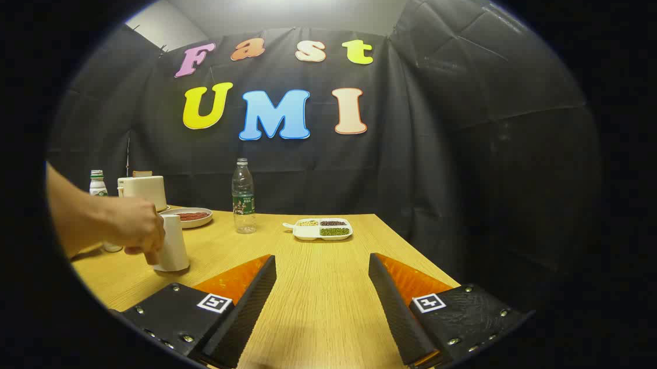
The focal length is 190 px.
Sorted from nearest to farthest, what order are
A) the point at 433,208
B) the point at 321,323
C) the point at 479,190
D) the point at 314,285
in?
the point at 321,323, the point at 314,285, the point at 479,190, the point at 433,208

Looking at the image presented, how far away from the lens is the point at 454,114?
0.560 metres

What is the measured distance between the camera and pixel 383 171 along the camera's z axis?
85.7 centimetres

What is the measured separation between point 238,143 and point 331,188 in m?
0.511

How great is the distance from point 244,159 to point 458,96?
0.780m

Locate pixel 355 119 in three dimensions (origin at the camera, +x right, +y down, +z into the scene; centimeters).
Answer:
(12.6, -35.2, 84.6)

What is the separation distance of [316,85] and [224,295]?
0.991m

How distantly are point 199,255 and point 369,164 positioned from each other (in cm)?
76.7

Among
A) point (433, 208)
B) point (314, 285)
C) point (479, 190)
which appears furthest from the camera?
point (433, 208)

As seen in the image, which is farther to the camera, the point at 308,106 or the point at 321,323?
the point at 308,106

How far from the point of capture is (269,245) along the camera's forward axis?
1.327 feet

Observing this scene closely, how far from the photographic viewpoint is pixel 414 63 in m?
0.688

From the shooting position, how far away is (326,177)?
862 millimetres

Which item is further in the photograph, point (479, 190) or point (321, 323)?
point (479, 190)

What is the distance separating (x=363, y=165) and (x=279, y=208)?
44.6 centimetres

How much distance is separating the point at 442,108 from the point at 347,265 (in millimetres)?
736

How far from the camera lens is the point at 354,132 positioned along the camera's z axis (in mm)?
850

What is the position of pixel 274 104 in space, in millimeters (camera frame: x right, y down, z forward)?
(-262, -449, 830)

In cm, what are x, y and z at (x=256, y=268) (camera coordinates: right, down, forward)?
(-5.3, 7.2, 12.2)

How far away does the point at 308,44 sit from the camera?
81.5 centimetres

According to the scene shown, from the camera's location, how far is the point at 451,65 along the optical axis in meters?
0.480

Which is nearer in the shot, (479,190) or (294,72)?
(479,190)

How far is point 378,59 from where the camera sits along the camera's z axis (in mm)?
809
